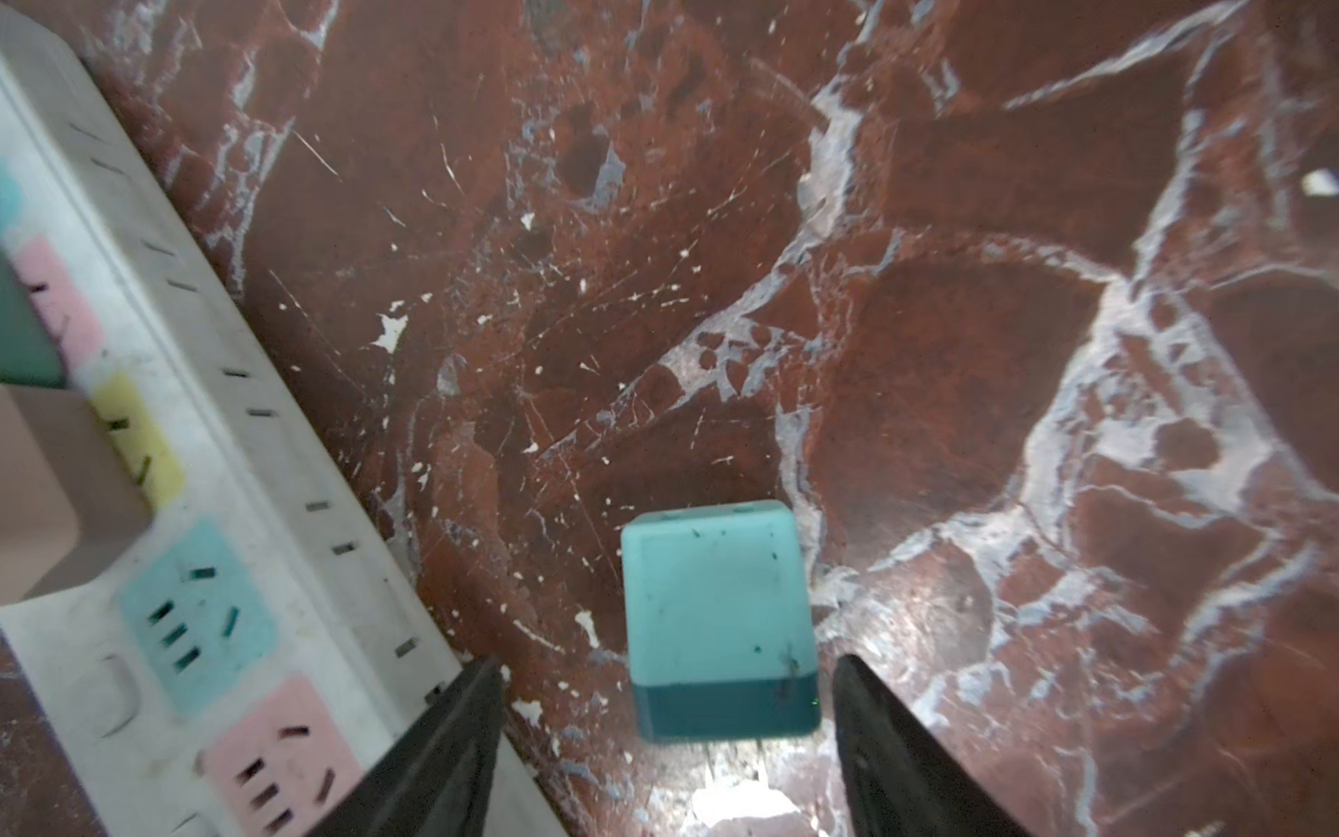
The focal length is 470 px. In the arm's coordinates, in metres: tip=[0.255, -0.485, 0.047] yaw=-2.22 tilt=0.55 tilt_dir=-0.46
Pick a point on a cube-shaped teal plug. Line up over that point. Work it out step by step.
Cube-shaped teal plug: pixel (717, 616)
Where the gripper would land: (668, 667)
Gap right in the picture ≈ 0.011 m
Gap up in the picture ≈ 0.011 m
Picture right, in the arm's axes = (cos(yaw), sin(yaw)) = (cos(-2.22), sin(-2.22)) = (-0.605, -0.797)
Picture up, in the arm's axes = (-sin(yaw), cos(yaw)) = (0.797, -0.605)
Move = gap right × picture right + gap up × picture up = 0.011 × (-0.605, -0.797) + 0.011 × (0.797, -0.605) = (0.002, -0.015) m
New position = tip + move = (0.255, -0.485) + (0.002, -0.015) = (0.257, -0.500) m
Length of the move = √(0.002² + (-0.015)²) = 0.015 m
Lined up to begin with (within 0.02 m)? 0.015 < 0.02, so yes
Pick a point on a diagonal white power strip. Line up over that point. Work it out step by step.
Diagonal white power strip: pixel (290, 522)
Where the gripper would land: (668, 667)
Gap right in the picture ≈ -0.093 m
Gap up in the picture ≈ 0.028 m
Picture right, in the arm's axes = (cos(yaw), sin(yaw)) = (cos(-2.22), sin(-2.22)) = (-0.605, -0.797)
Picture up, in the arm's axes = (-sin(yaw), cos(yaw)) = (0.797, -0.605)
Move = gap right × picture right + gap up × picture up = -0.093 × (-0.605, -0.797) + 0.028 × (0.797, -0.605) = (0.079, 0.057) m
New position = tip + move = (0.255, -0.485) + (0.079, 0.057) = (0.334, -0.428) m
Length of the move = √(0.079² + 0.057²) = 0.097 m
Lined up to begin with (within 0.02 m)? 0.097 ≥ 0.02, so no
